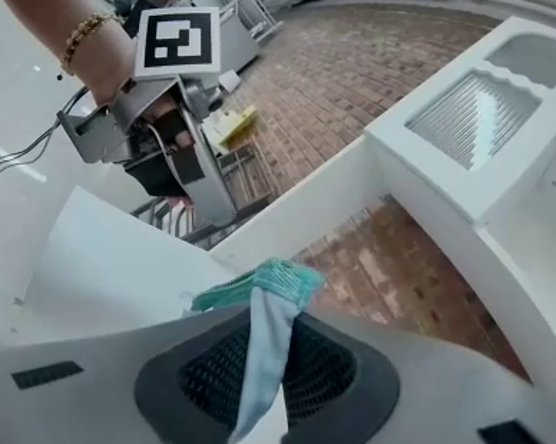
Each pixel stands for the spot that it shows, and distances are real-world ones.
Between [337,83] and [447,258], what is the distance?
105.5 centimetres

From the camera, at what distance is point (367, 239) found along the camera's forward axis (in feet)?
2.14

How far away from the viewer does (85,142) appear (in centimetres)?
13.7

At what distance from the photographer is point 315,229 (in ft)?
2.09

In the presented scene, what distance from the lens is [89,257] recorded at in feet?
0.97

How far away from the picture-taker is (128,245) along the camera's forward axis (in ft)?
1.24

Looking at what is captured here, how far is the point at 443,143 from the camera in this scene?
1.033 ft

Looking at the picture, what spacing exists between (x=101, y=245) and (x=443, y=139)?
65.0 cm

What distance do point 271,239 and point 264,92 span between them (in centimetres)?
141.1

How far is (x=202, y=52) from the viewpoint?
4.86 inches

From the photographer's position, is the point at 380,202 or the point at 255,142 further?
the point at 255,142

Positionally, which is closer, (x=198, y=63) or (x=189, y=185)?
(x=198, y=63)

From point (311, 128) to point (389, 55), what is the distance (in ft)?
2.11

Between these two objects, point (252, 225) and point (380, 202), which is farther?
point (380, 202)

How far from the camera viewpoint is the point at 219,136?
51.14 inches

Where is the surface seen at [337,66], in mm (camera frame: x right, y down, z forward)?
(382, -972, 1128)

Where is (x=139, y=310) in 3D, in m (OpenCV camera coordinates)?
(-0.237, 0.158, 0.328)

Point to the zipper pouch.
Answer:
[255, 387]
